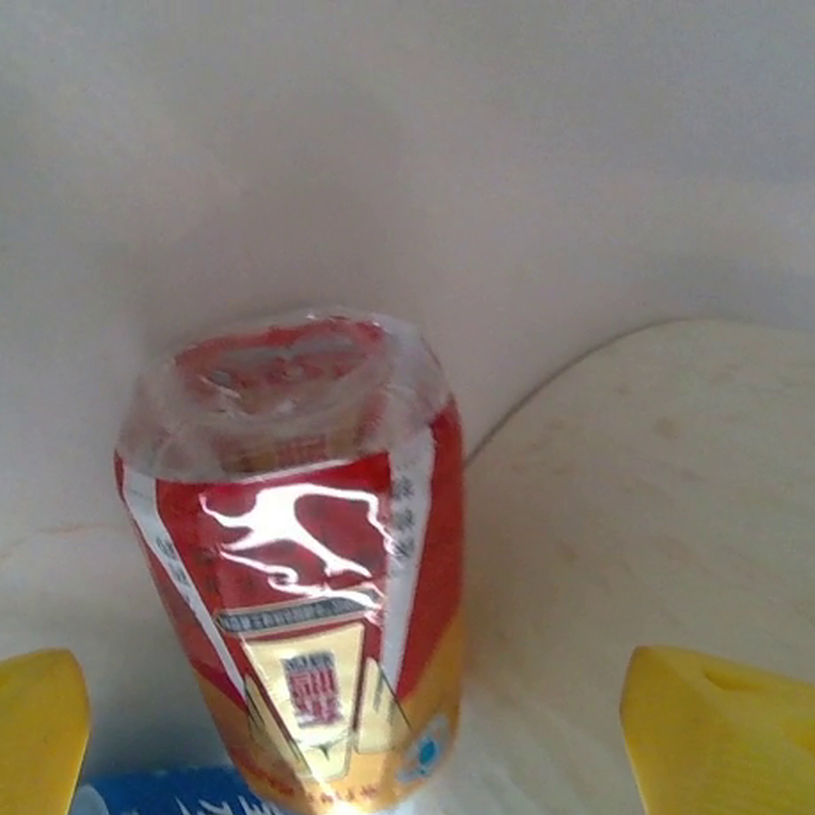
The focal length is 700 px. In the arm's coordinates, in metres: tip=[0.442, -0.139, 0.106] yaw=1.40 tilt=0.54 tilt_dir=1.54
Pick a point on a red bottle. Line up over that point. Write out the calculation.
Red bottle: at (297, 569)
Spot straight below the gripper: (281, 601)
Offset right in the picture ≈ 0.002 m
Offset up in the picture ≈ 0.005 m
Picture right, in the arm's axes = (cos(yaw), sin(yaw)) = (cos(1.40), sin(1.40)) = (0.170, 0.985)
Picture up, in the arm's axes = (-sin(yaw), cos(yaw)) = (-0.985, 0.170)
Move = offset right × picture right + offset up × picture up = 0.002 × (0.170, 0.985) + 0.005 × (-0.985, 0.170) = (-0.005, 0.003) m
Goal = tip + move = (0.442, -0.139) + (-0.005, 0.003) = (0.437, -0.136) m
Length of the move = √((-0.005)² + 0.003²) = 0.006 m
Lined up before the move (within 0.02 m)? 0.006 < 0.02, so yes
